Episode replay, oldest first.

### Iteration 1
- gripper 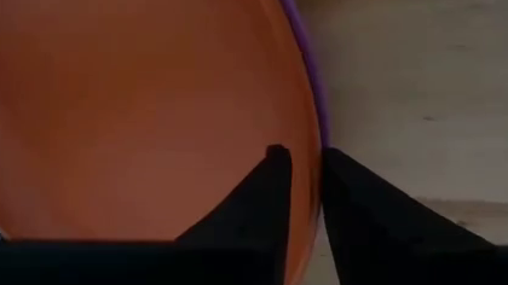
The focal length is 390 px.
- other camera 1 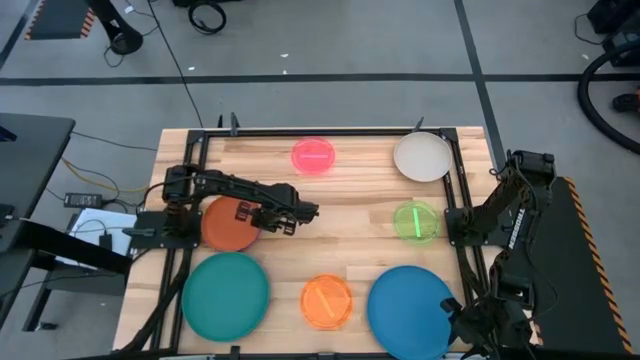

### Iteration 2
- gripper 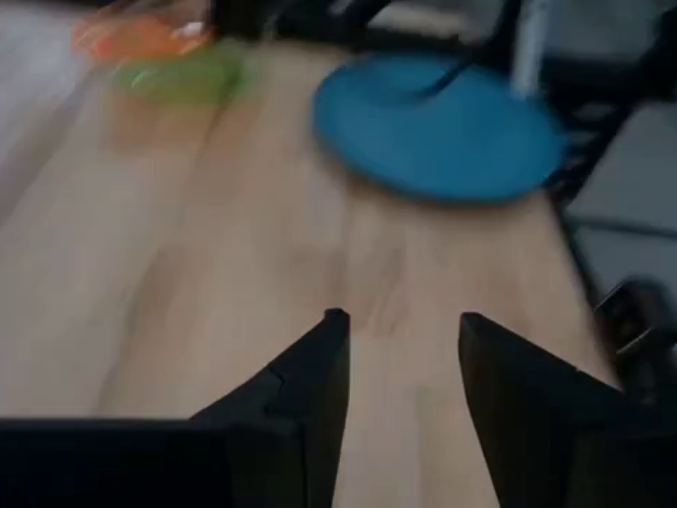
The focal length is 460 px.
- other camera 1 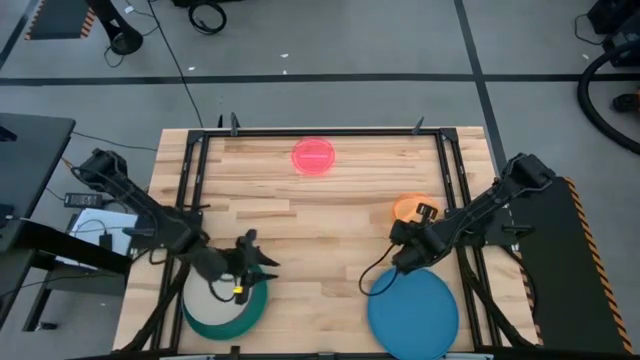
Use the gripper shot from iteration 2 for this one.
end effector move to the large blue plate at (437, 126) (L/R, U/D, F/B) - right by 6.1 cm, then up by 2.2 cm, then forward by 42.4 cm
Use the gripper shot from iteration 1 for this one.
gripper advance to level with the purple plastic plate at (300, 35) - 0.7 cm
